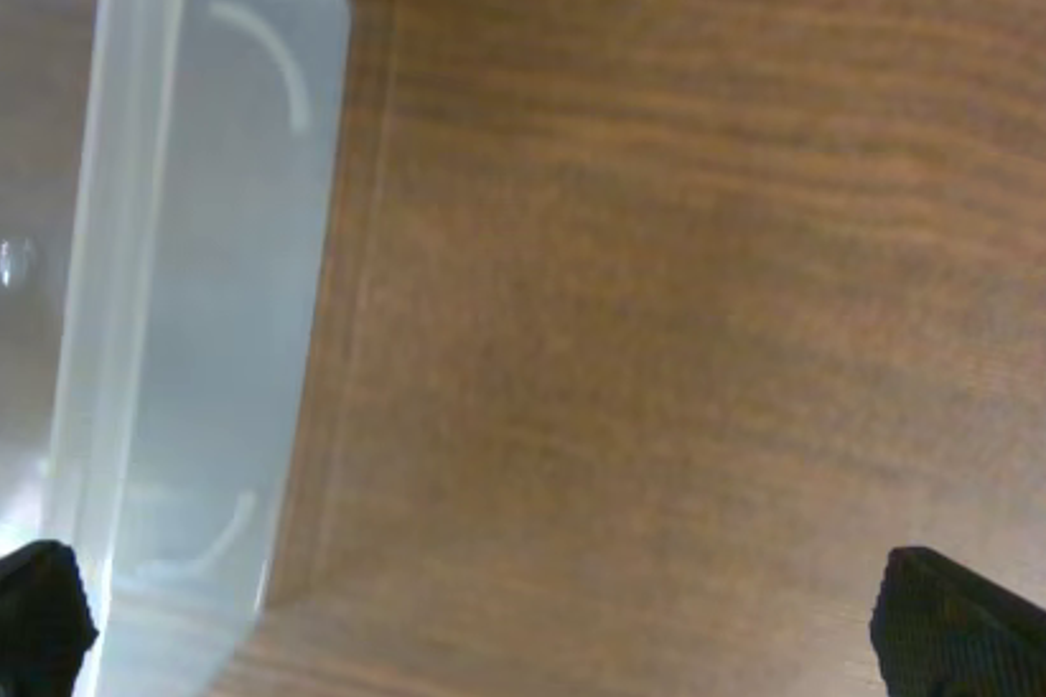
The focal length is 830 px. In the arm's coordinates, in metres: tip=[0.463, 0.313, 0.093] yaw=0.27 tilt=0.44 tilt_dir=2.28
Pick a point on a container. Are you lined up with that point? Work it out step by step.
Container: pixel (6, 19)
Spot straight below the gripper: (558, 418)
Gap right in the image ≈ -0.146 m
Gap up in the image ≈ 0.101 m
Image right, in the arm's axes = (cos(yaw), sin(yaw)) = (cos(0.27), sin(0.27)) = (0.964, 0.267)
Image up, in the arm's axes = (-sin(yaw), cos(yaw)) = (-0.267, 0.964)
Move = gap right · image right + gap up · image up = -0.146 · (0.964, 0.267) + 0.101 · (-0.267, 0.964) = (-0.168, 0.058) m
Goal = tip + move = (0.463, 0.313) + (-0.168, 0.058) = (0.295, 0.371) m
Distance to move = √((-0.168)² + 0.058²) = 0.178 m
Lined up (within 0.02 m)? 0.178 ≥ 0.02, so no
